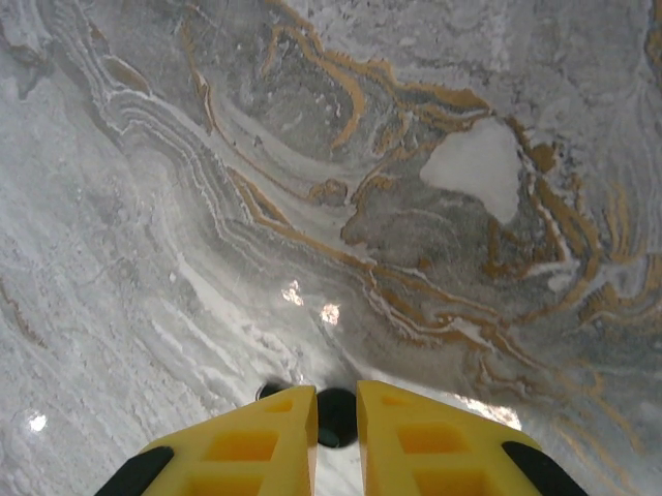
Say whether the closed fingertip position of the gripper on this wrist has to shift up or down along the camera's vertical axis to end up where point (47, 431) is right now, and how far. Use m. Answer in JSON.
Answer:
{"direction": "down", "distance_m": 0.040}

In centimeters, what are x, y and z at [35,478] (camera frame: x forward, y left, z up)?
(17.7, 13.1, -10.2)

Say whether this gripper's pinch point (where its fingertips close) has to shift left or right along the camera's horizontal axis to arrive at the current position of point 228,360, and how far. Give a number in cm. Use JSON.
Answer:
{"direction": "left", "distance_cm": 3.2}

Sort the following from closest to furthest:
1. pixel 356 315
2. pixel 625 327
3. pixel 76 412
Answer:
pixel 625 327 < pixel 356 315 < pixel 76 412

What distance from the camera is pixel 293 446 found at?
6.4cm

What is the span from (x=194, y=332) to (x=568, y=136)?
0.359 feet

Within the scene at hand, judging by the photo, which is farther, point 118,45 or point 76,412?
point 76,412

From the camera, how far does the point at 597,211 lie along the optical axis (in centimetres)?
7.9

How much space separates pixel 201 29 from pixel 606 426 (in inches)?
5.18

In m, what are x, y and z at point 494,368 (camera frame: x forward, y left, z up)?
(0.094, -0.038, -0.028)

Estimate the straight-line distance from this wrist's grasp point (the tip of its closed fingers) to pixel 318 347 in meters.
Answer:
0.02

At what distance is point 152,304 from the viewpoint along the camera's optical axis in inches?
4.96

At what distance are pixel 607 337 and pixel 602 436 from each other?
24mm

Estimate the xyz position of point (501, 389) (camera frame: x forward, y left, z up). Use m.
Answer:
(0.095, -0.040, -0.033)

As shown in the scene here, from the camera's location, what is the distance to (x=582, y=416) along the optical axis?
3.53 inches

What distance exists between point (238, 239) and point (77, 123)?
2.43 inches

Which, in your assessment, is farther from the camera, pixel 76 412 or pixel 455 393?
pixel 76 412

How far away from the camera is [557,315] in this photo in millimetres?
86

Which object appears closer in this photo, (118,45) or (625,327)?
(625,327)

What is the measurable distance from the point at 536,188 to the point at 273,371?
83 millimetres

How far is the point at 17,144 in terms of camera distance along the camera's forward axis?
12.9cm

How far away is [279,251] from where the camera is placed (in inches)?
4.16

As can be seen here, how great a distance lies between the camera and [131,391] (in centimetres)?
14.0

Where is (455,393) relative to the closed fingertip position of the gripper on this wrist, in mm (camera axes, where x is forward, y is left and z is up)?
(5, -29, 0)

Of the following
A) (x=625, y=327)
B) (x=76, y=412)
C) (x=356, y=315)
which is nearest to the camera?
(x=625, y=327)

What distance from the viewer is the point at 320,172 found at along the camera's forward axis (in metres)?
0.10

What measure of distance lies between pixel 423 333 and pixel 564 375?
0.03 metres
